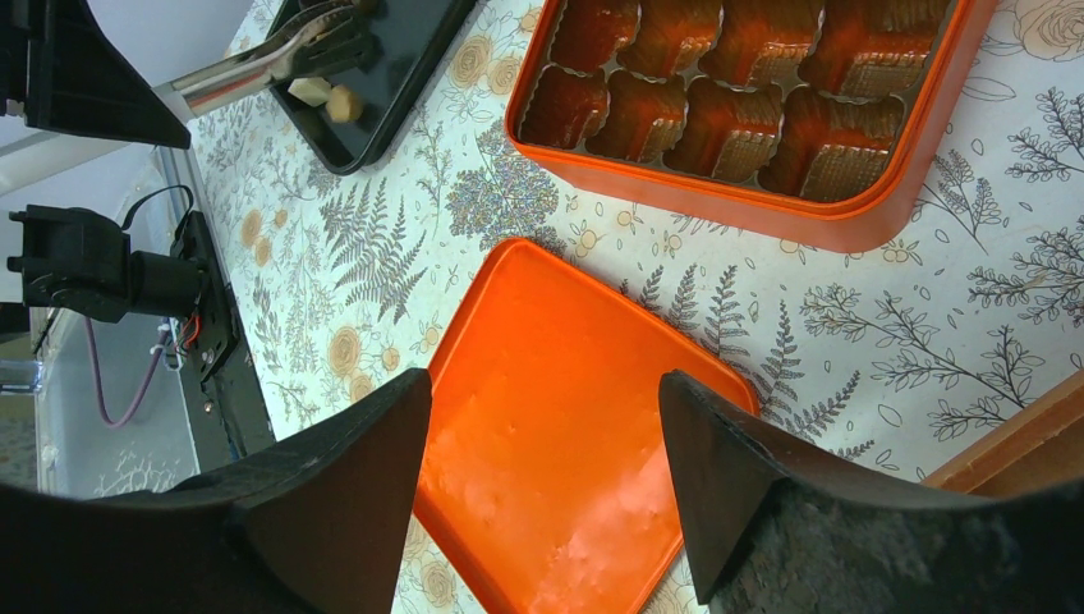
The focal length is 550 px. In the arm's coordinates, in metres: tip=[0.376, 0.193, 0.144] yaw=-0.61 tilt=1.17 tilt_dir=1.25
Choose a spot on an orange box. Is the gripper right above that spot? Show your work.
Orange box: pixel (874, 79)
Spot straight below the gripper: (713, 400)
Error right in the picture ≈ 0.083 m
Error up in the picture ≈ 0.133 m
Picture right, in the arm's axes = (cos(yaw), sin(yaw)) = (cos(-0.61), sin(-0.61)) = (0.820, -0.573)
Picture up, in the arm's axes = (-sin(yaw), cos(yaw)) = (0.573, 0.820)
Move = error right × picture right + error up × picture up = 0.083 × (0.820, -0.573) + 0.133 × (0.573, 0.820) = (0.144, 0.062) m
Target = tip + move = (0.376, 0.193) + (0.144, 0.062) = (0.520, 0.255) m
Length of the move = √(0.144² + 0.062²) = 0.157 m
Lined up (within 0.02 m)? 0.157 ≥ 0.02, so no
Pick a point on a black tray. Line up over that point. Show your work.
Black tray: pixel (412, 51)
Spot straight below the gripper: (713, 400)
Error right in the picture ≈ -0.220 m
Error up in the picture ≈ 0.280 m
Picture right, in the arm's axes = (cos(yaw), sin(yaw)) = (cos(-0.61), sin(-0.61)) = (0.820, -0.573)
Picture up, in the arm's axes = (-sin(yaw), cos(yaw)) = (0.573, 0.820)
Move = error right × picture right + error up × picture up = -0.220 × (0.820, -0.573) + 0.280 × (0.573, 0.820) = (-0.020, 0.356) m
Target = tip + move = (0.376, 0.193) + (-0.020, 0.356) = (0.356, 0.549) m
Length of the move = √((-0.020)² + 0.356²) = 0.357 m
Lined up to begin with (within 0.02 m)? 0.357 ≥ 0.02, so no
